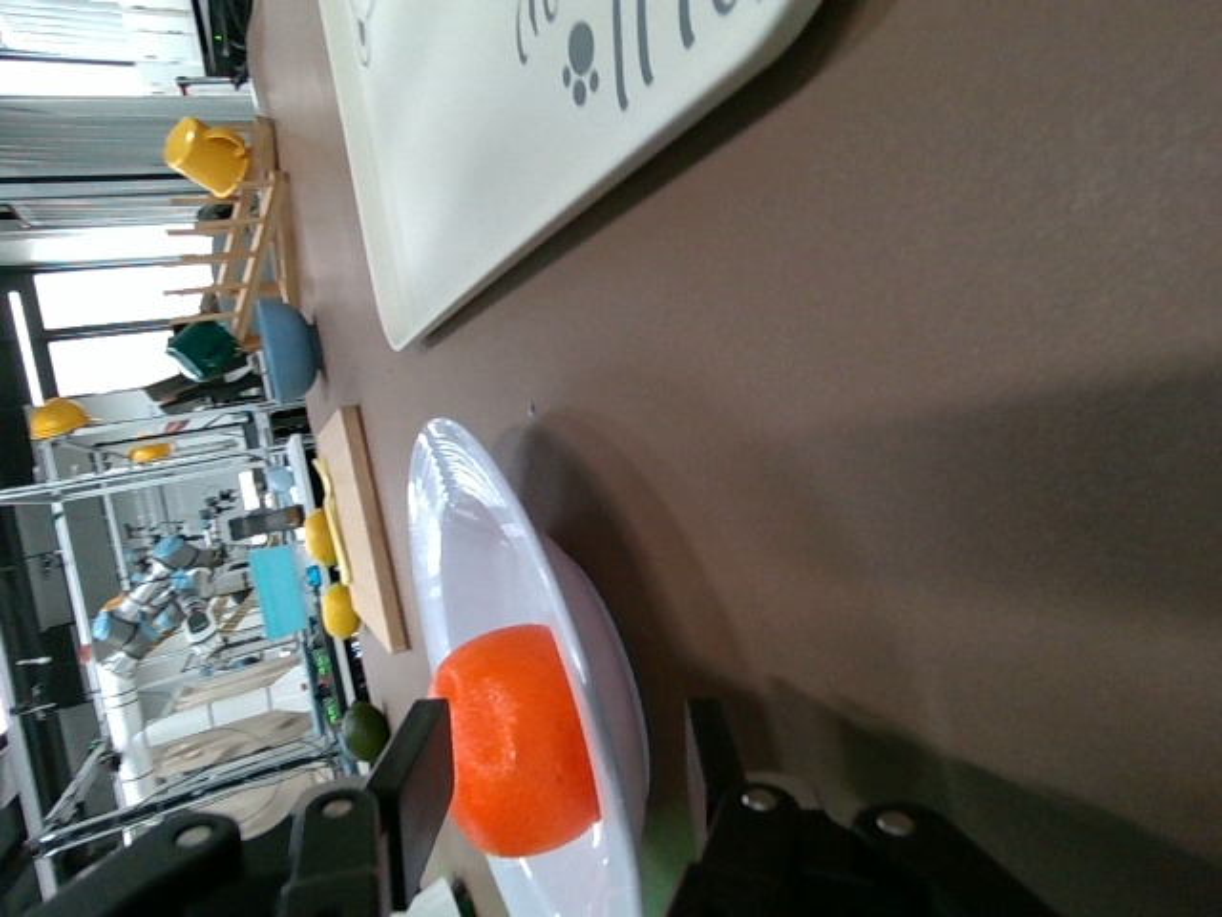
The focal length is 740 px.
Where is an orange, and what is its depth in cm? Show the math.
Position in the image: (524, 778)
Edge pixels: (486, 634), (534, 852)
Apparent span = √((534 - 486)² + (852 - 634)²) = 223 px
Physical span ≈ 6.5 cm
Distance = focal length · physical span / apparent span = 740 · 6.5 / 223 = 21.6 cm
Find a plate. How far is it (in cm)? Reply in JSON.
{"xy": [485, 574], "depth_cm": 31.4}
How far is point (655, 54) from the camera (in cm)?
15.9
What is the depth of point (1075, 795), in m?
0.107
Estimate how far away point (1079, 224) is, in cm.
9.2
